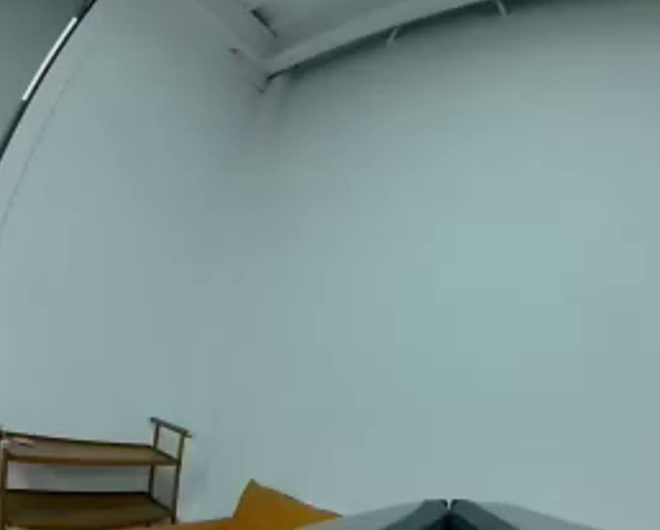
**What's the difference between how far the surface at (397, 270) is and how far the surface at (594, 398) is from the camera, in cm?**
About 56 centimetres.

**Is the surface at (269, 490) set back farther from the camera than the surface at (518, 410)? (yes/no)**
Yes.

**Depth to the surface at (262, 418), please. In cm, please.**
About 152 centimetres.

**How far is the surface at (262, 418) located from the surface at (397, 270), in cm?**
About 81 centimetres.

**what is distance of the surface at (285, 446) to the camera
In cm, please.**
About 140 centimetres.

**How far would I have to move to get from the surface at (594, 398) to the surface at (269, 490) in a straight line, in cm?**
About 109 centimetres.

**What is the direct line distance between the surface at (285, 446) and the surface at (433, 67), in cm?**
About 172 centimetres.

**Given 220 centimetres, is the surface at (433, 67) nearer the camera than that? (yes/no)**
Yes.

